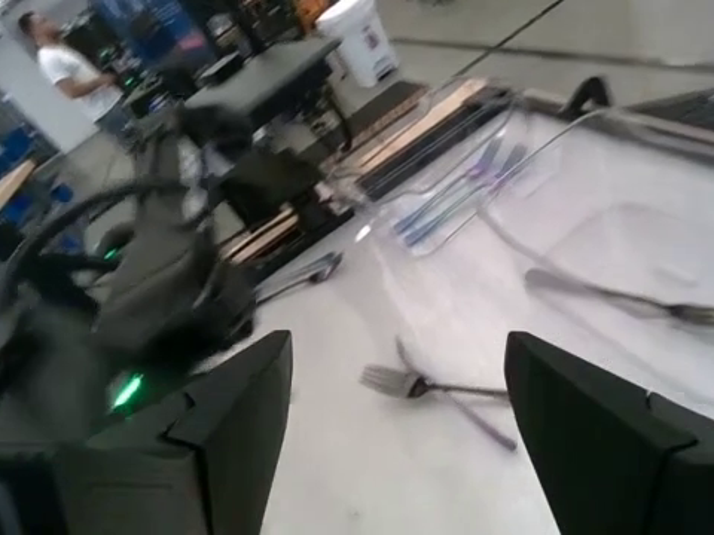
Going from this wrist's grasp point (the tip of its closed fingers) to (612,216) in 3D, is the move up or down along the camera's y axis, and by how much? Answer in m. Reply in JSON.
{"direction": "up", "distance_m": 0.075}

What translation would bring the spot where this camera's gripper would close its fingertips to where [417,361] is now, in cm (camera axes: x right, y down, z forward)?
(5.4, 8.2, 40.5)

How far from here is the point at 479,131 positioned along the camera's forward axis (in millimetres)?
780

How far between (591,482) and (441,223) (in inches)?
23.76

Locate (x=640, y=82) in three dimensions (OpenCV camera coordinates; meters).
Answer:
(1.233, -0.805, 2.079)

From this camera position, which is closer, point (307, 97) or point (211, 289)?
point (211, 289)

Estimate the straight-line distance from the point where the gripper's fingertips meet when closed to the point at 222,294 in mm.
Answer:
183

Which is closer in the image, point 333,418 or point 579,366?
point 579,366

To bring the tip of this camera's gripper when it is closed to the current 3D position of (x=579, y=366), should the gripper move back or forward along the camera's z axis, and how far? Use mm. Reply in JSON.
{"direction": "back", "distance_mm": 24}

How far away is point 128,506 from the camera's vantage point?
4.6 centimetres

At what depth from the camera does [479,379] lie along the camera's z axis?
0.46m

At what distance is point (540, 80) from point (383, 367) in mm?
2467

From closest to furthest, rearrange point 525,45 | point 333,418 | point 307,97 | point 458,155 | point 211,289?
point 211,289, point 333,418, point 458,155, point 307,97, point 525,45

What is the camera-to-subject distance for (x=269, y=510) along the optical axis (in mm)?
470

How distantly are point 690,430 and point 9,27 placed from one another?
5.63 metres

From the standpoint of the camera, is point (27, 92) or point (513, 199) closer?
point (513, 199)

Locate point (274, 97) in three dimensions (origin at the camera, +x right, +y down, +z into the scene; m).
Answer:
(-0.191, -0.394, 1.113)

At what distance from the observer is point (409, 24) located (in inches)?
173.09

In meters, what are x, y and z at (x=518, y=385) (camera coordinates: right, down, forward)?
(0.035, 0.025, 0.103)

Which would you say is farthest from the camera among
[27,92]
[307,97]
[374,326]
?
[27,92]

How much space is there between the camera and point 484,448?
409 mm

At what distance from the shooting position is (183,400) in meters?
0.07

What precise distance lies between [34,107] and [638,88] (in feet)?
16.41

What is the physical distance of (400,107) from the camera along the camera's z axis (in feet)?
10.34

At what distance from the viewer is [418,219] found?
2.286 feet

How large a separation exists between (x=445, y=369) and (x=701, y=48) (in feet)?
7.65

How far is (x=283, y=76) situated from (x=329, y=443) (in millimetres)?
919
